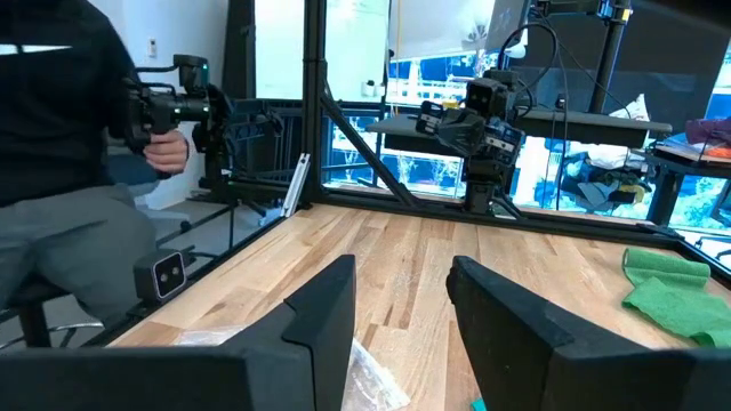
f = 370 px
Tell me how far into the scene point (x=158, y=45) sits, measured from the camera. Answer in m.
approx. 2.583 meters
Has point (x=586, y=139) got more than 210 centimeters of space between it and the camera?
no
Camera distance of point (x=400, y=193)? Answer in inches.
approx. 30.5 inches
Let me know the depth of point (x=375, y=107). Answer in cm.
approx. 339.4 centimeters
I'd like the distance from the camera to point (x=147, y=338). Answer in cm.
approx. 36.1 centimeters
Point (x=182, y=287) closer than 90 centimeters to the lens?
yes
